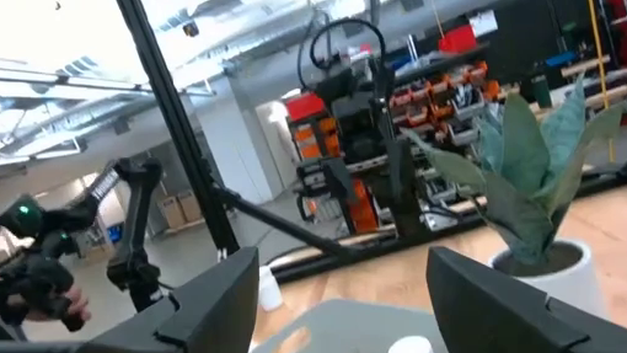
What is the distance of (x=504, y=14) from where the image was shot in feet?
14.392

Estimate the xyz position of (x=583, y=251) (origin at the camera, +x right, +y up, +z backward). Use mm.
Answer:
(258, -72, -379)

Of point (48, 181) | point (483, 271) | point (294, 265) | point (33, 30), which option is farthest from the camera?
point (48, 181)

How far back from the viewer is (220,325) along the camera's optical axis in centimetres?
7.1

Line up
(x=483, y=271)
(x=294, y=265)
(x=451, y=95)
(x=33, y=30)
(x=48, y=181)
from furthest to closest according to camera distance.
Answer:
(x=48, y=181)
(x=33, y=30)
(x=451, y=95)
(x=294, y=265)
(x=483, y=271)

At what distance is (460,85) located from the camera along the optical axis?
253.1 cm

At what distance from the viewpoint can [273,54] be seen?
529.5 cm

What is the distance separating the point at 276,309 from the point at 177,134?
0.406 metres

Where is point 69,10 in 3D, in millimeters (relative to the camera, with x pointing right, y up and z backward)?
(-2219, 1504, -3560)

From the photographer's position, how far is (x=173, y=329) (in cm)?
6.0

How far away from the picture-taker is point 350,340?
1.471 ft

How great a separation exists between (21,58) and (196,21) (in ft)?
5.695

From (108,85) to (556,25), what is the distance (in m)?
5.145

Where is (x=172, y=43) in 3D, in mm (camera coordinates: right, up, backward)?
(-1579, 1480, -4425)

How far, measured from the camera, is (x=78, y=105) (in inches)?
192.53

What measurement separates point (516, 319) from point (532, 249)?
1.226 ft

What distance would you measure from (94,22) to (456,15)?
392.4 centimetres

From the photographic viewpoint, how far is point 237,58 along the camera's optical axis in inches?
210.66

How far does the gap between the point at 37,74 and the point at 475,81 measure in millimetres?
4210

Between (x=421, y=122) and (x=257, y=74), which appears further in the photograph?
(x=257, y=74)

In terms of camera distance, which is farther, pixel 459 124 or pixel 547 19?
pixel 547 19

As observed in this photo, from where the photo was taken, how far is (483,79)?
2.480 m

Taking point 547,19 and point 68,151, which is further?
point 68,151
